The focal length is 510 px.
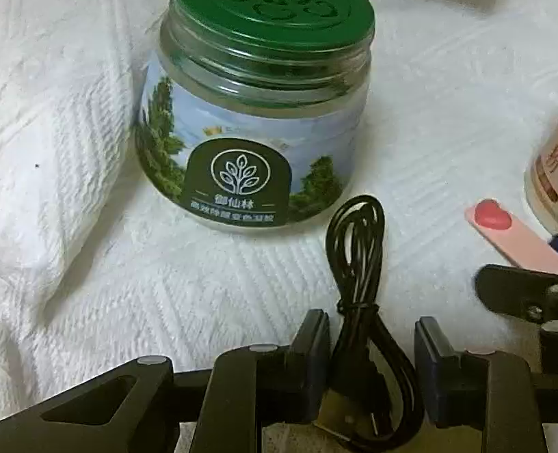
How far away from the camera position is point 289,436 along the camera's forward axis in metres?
0.147

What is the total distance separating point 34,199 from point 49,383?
0.061m

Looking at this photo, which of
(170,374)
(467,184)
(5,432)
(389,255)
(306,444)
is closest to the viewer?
(5,432)

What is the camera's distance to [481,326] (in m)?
0.183

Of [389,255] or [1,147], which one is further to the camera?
[389,255]

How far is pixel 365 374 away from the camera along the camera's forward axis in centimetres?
14.9

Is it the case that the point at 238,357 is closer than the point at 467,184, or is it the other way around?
the point at 238,357

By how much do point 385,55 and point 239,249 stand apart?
16.6 cm

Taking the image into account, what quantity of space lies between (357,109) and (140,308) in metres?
0.098

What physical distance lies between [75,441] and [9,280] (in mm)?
97

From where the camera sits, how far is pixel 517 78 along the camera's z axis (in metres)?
0.292

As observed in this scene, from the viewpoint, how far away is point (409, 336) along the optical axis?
177 mm

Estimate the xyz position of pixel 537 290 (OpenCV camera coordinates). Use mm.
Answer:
(84, 22, 151)

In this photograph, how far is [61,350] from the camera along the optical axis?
149mm

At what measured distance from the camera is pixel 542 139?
267 mm

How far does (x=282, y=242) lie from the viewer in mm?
194

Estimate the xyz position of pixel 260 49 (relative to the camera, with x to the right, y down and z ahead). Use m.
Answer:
(-0.006, -0.049, 0.138)
